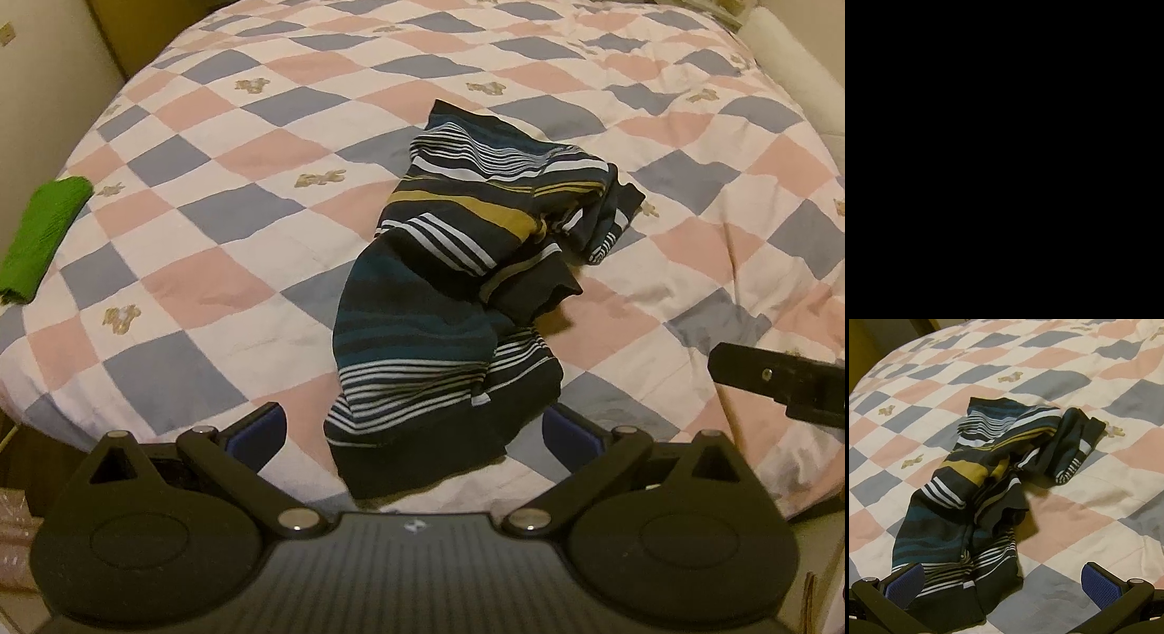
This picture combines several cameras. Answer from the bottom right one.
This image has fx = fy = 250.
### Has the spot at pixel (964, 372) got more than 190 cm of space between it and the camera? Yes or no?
No.

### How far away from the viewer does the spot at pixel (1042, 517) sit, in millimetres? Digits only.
424

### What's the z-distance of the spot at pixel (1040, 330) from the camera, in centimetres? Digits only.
87.2

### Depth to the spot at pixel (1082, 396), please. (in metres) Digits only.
0.585

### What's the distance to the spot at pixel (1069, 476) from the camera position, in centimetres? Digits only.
45.0

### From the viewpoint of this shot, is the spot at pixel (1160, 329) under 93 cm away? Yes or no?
Yes.

